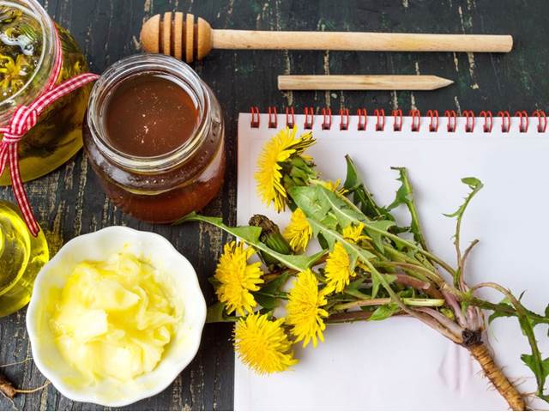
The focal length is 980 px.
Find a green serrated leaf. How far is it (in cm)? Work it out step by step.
Pixel: (255, 243)
Endpoints: (190, 214), (313, 263)
Size in pixels = sqrt((313 - 190)^2 + (263 - 214)^2) = 132 px
Actual size ≈ 6.0 cm
Distance from the camera = focal length * actual size / size in pixels = 980 * 6.0 / 132 = 44.5 cm
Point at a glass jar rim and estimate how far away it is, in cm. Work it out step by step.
Pixel: (137, 69)
Endpoints: (98, 148), (194, 71)
Size in pixels = sqrt((194 - 98)^2 + (148 - 71)^2) = 123 px
Actual size ≈ 5.4 cm
Distance from the camera = focal length * actual size / size in pixels = 980 * 5.4 / 123 = 43.0 cm
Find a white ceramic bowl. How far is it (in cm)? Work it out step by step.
Pixel: (172, 350)
Endpoints: (52, 383), (177, 252)
Size in pixels = sqrt((177 - 52)^2 + (383 - 252)^2) = 181 px
Actual size ≈ 8.0 cm
Distance from the camera = focal length * actual size / size in pixels = 980 * 8.0 / 181 = 43.3 cm
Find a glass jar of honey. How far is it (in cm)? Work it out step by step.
Pixel: (154, 137)
Endpoints: (134, 57), (177, 218)
Size in pixels = sqrt((177 - 134)^2 + (218 - 57)^2) = 167 px
Actual size ≈ 7.4 cm
Distance from the camera = focal length * actual size / size in pixels = 980 * 7.4 / 167 = 43.4 cm
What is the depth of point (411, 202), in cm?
46.5
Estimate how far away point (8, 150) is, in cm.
42.0
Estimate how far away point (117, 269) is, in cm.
43.8
